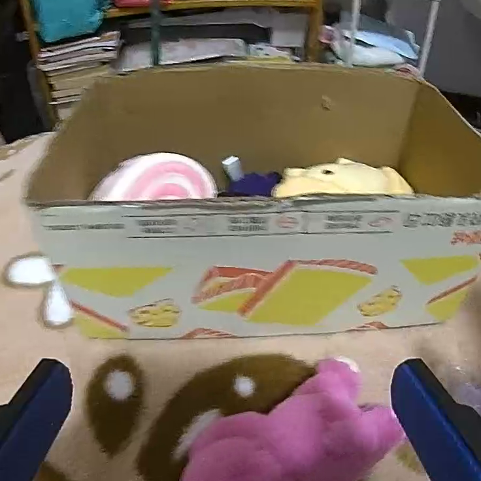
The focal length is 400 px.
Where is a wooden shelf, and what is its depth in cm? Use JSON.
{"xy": [216, 3], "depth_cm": 79.0}
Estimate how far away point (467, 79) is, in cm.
119.6
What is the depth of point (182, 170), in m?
0.22
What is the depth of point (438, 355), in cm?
23.2
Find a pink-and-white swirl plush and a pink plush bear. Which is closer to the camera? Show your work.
Pink-and-white swirl plush: pixel (160, 180), depth: about 21.6 cm
Pink plush bear: pixel (278, 461), depth: about 16.0 cm
Depths: 16.0 < 21.6
Closer to the camera: pink plush bear
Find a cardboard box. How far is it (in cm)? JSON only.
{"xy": [271, 275], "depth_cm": 19.5}
